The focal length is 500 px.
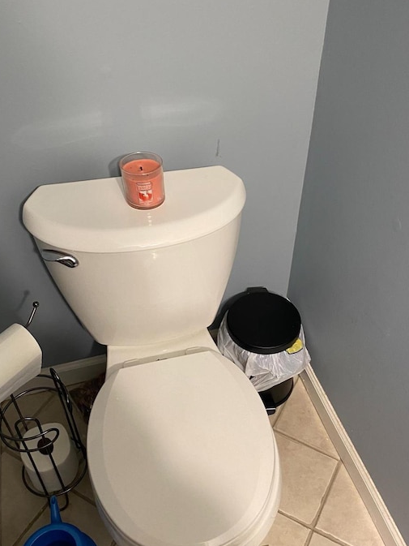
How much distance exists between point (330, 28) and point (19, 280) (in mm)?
954

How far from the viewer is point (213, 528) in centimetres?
89

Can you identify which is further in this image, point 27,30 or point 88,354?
point 88,354

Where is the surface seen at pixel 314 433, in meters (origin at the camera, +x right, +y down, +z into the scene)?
(0.33, 0.47, 1.47)

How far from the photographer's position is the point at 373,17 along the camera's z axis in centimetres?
91

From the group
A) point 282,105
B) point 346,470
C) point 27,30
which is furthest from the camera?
point 346,470

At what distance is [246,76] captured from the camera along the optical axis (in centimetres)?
110

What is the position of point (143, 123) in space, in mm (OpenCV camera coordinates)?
(-135, -332, 1105)

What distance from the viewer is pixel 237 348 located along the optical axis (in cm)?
138

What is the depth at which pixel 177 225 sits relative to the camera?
39.9 inches

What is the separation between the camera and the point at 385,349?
42.7 inches

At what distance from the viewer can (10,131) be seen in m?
1.05

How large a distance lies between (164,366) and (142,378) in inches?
2.2

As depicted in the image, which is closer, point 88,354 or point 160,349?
point 160,349

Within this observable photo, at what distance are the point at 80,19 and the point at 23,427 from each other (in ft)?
3.60

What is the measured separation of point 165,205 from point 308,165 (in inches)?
17.3

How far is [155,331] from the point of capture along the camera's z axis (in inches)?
46.5

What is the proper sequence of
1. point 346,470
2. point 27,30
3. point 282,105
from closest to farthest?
point 27,30 < point 282,105 < point 346,470

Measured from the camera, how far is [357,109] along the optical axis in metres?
1.02

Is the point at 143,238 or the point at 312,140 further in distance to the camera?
the point at 312,140

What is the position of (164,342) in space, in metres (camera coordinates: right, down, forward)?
(-0.10, 0.17, 1.22)

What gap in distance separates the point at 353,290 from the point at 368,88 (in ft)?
1.49

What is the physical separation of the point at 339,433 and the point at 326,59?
97cm
